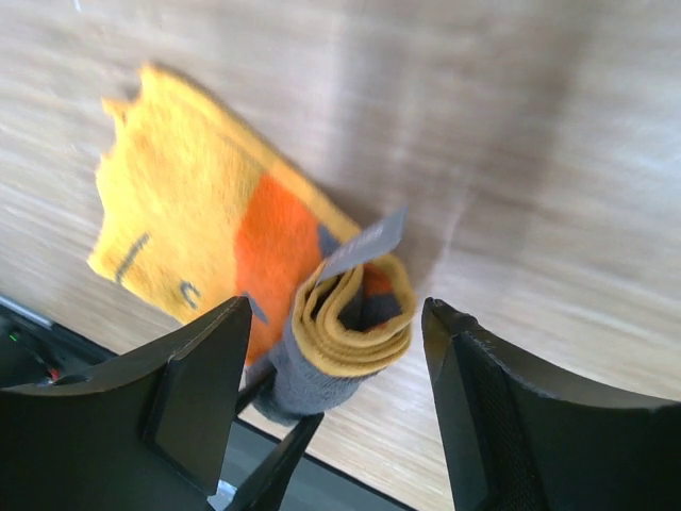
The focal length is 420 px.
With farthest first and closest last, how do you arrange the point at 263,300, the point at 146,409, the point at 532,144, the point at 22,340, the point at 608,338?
the point at 22,340 > the point at 263,300 > the point at 608,338 > the point at 532,144 > the point at 146,409

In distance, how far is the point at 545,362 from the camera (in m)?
0.089

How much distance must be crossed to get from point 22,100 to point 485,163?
0.246 meters

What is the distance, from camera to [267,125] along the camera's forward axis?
6.70 inches

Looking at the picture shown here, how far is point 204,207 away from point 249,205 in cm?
2.4

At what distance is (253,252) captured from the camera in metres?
0.192

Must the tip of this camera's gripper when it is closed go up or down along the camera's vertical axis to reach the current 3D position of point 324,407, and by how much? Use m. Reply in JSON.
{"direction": "down", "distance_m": 0.058}

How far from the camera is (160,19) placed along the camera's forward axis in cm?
16.5

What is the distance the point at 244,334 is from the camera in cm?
14.1

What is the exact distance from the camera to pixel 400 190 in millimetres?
161

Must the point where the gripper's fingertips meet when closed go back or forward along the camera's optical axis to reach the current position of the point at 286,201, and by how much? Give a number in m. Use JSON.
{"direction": "forward", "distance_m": 0.026}

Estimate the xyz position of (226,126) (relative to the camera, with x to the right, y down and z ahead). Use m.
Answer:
(-0.049, -0.054, 0.174)

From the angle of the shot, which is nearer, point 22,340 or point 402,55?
point 402,55

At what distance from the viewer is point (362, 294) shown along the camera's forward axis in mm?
167

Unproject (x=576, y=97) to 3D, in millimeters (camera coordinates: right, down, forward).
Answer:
(69, -46, 121)

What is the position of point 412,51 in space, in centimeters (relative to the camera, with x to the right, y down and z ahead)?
(2.3, -6.5, 13.3)

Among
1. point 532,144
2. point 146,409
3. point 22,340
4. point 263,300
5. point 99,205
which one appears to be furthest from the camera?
point 22,340

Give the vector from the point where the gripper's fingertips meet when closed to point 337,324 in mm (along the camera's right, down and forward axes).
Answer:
(1, 7, 4)

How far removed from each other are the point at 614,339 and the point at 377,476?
0.188m

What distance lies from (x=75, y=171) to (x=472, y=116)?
0.735 feet

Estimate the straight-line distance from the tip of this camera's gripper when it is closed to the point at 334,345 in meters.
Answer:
0.016

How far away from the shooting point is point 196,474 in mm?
97

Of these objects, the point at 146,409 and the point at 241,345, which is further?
the point at 241,345

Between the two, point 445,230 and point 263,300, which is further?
point 263,300

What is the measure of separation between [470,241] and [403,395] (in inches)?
4.11

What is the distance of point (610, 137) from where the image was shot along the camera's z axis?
0.123 metres

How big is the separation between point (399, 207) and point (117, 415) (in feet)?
0.408
